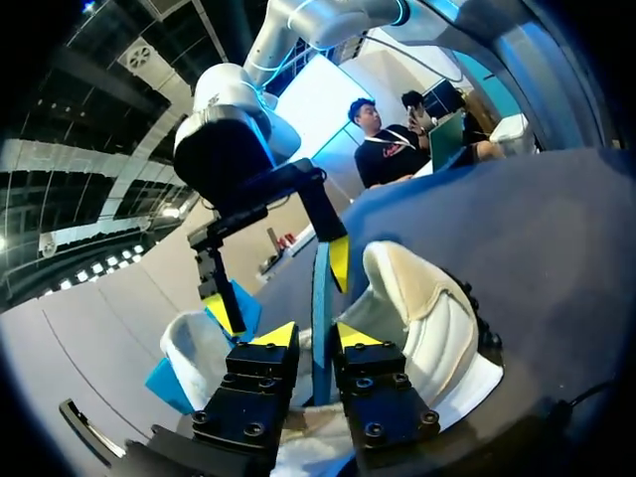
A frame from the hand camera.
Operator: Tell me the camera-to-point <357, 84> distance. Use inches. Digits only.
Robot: 52.3
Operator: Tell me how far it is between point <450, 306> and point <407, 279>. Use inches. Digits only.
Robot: 1.0
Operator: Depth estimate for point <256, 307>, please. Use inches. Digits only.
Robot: 26.0
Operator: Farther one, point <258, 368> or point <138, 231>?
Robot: point <138, 231>
